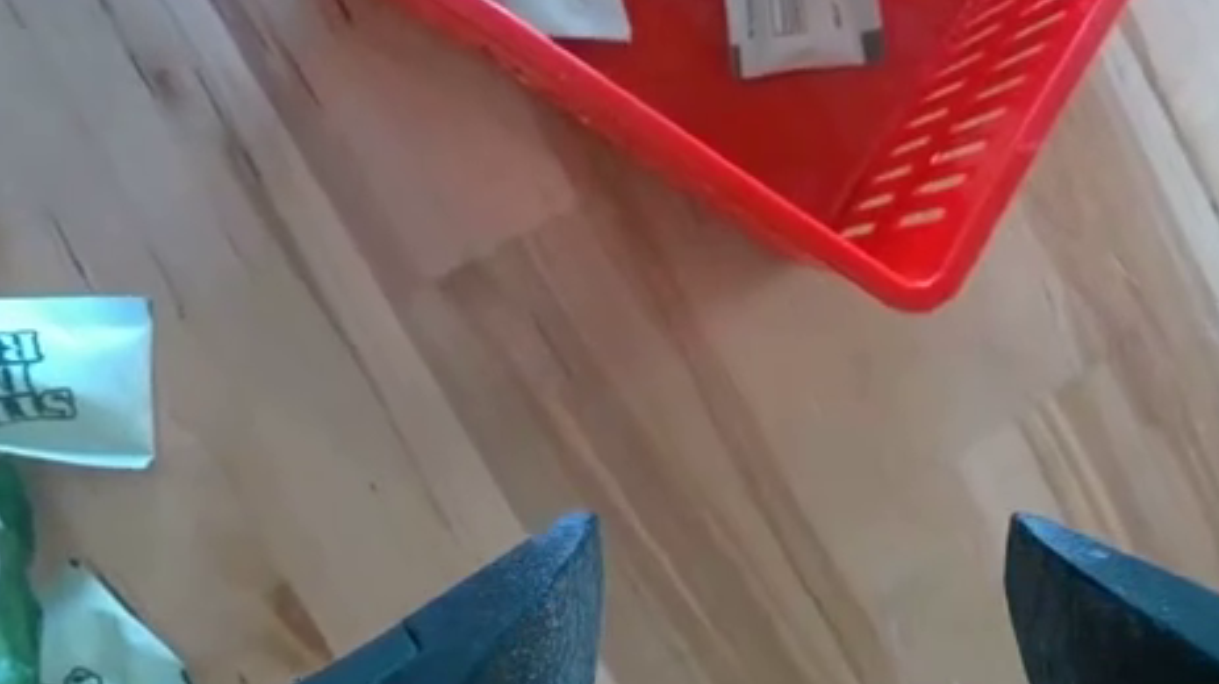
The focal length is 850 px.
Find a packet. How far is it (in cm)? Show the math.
Pixel: (17, 374)
Opposite edges: (12, 302), (17, 454)
Span in pixels = √((17 - 12)² + (454 - 302)²) = 152 px
Real span ≈ 2.8 cm
Distance = focal length × real span / span in pixels = 850 × 2.8 / 152 = 15.7 cm
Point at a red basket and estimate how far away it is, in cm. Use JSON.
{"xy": [864, 161], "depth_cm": 18.7}
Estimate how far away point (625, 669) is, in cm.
17.8
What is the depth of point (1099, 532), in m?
0.198
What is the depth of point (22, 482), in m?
0.158
